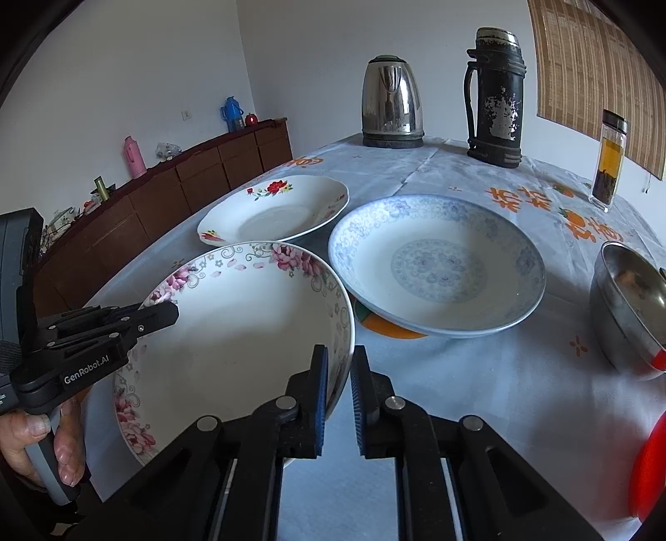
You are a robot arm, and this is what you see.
Q1. Could you estimate how far the surface at (232, 238) is from the camera in inches?
A1. about 10.9 in

Q2. How far back from the surface at (351, 370) is the surface at (216, 408) along the optical axis in inches?
A2. about 1.1 in

Q3. how far apart the surface at (216, 408) and the surface at (245, 319)
Report lengths in inches.
A3. about 2.7 in

Q4. What's the 3D distance the surface at (425, 214) to the surface at (351, 370) in inches?
A4. about 7.9 in

